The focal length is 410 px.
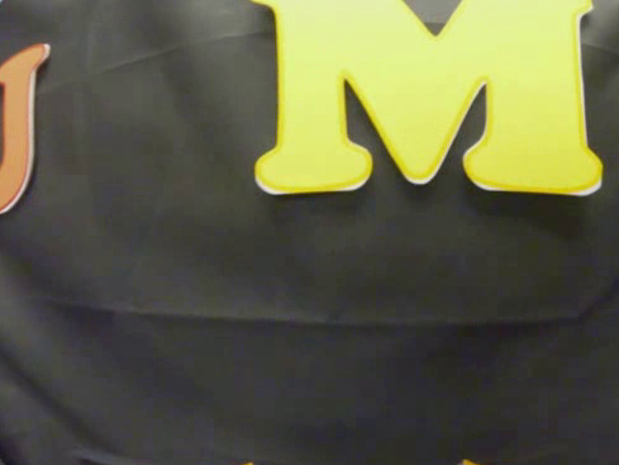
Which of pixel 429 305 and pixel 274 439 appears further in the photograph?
pixel 274 439

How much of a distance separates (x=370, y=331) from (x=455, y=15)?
42.3 cm

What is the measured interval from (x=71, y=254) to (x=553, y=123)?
62.1 centimetres

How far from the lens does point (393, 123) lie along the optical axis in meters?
0.387

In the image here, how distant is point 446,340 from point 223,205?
318 millimetres

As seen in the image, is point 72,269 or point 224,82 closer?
point 224,82

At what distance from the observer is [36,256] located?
1.721 feet

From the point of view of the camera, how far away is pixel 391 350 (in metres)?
0.470

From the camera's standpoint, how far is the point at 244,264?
466 millimetres

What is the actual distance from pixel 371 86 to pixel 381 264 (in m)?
0.217

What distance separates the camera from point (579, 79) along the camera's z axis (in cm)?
33.0

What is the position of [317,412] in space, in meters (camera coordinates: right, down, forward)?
(0.005, 0.286, 0.521)

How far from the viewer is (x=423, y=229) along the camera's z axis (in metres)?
0.420

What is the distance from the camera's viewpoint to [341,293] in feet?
1.499

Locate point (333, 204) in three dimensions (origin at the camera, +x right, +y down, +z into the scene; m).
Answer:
(0.024, -0.034, 0.429)

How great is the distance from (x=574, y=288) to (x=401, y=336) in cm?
22.5

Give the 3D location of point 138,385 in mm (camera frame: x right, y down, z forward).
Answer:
(-282, 260, 565)

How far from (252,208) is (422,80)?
0.234 metres

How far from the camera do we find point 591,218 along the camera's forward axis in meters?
0.382

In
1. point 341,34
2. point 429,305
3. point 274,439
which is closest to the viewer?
point 341,34

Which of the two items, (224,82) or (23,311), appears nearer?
(224,82)

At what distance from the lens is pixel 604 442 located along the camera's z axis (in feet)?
1.537

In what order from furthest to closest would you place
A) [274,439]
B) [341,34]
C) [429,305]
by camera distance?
[274,439] > [429,305] > [341,34]
